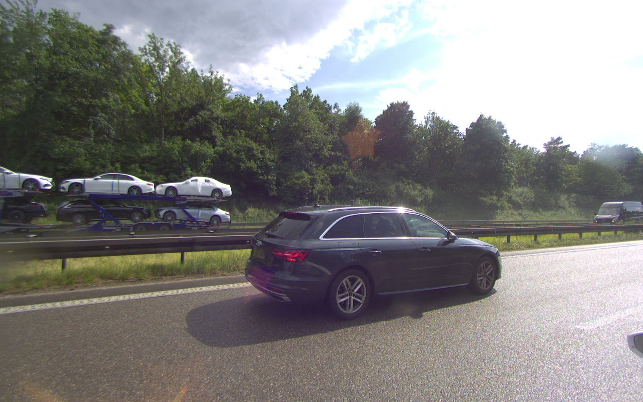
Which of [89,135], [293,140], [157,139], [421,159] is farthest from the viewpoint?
[421,159]

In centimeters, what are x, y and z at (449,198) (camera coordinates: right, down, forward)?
(1936, -67, 5070)

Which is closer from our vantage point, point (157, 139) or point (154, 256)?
point (154, 256)

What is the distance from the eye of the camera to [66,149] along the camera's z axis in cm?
2720

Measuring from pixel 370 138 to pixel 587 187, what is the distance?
57510mm

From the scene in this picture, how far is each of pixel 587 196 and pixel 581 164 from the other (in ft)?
26.4

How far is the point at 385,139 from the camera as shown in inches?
1979

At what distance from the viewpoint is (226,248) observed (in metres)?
3.49

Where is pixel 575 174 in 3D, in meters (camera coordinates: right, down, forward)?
(59.49, -6.71, 78.01)

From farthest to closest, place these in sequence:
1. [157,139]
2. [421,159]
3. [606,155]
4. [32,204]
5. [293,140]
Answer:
[606,155]
[421,159]
[293,140]
[157,139]
[32,204]

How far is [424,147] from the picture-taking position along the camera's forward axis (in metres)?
60.5

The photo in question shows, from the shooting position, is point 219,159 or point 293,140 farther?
point 293,140

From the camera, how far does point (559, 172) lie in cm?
6738

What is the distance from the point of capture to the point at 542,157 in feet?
223

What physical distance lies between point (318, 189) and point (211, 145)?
14.3 meters

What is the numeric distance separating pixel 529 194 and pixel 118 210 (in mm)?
65438

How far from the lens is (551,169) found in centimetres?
6708

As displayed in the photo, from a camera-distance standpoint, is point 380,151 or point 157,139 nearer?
point 157,139

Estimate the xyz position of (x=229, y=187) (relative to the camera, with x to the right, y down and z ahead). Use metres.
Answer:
(-6.84, -1.08, 23.75)

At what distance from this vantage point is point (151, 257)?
284 inches

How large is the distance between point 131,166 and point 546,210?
65202mm

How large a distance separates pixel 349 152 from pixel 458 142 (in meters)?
18.9

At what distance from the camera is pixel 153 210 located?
69.8ft
